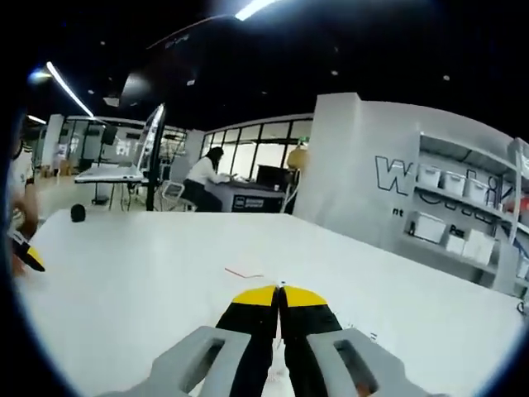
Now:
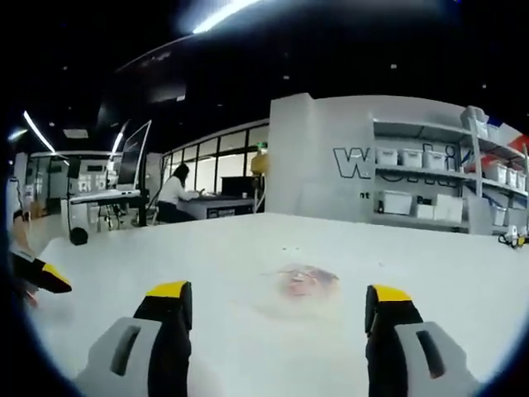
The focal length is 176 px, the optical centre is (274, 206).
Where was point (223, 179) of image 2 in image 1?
[260, 166]
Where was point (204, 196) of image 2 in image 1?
[235, 181]
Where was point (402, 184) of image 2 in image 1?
[438, 209]
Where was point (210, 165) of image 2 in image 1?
[249, 151]
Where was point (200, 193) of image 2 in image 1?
[231, 177]
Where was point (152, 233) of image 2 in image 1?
[150, 219]
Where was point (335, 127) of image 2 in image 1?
[380, 134]
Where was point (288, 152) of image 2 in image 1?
[329, 151]
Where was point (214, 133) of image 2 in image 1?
[258, 120]
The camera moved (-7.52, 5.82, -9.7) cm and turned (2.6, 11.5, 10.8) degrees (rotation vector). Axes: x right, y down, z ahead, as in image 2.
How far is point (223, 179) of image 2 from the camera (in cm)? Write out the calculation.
Same point in image 1: (260, 166)
Lens distortion: small
With the camera's turn undone = (260, 166) rotated by (-2.6, -11.5, -10.8) degrees = (217, 180)
Parallax in x = 217 - 223 = -6 px, too small to triangulate
Depth by eye ~ 380.6 cm
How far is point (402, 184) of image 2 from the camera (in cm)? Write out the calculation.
Same point in image 1: (438, 209)
Lens distortion: too large to triangulate
Depth by eye ~ 210.2 cm
